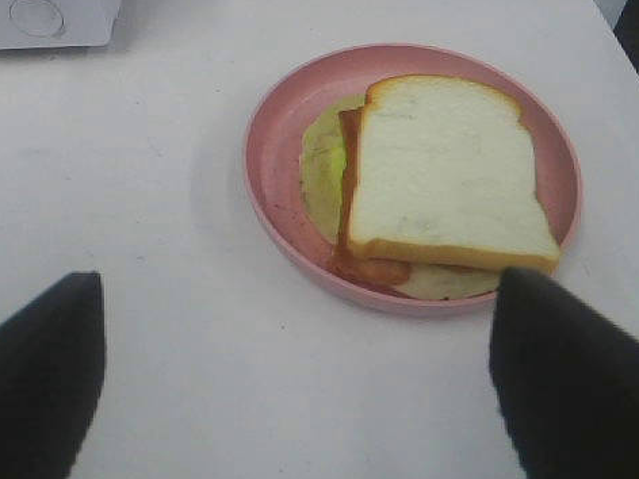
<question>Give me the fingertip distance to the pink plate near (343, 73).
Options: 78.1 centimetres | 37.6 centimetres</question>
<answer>37.6 centimetres</answer>
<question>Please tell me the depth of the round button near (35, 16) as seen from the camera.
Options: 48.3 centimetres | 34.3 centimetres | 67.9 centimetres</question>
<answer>48.3 centimetres</answer>
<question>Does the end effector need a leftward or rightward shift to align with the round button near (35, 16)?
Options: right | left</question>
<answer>left</answer>
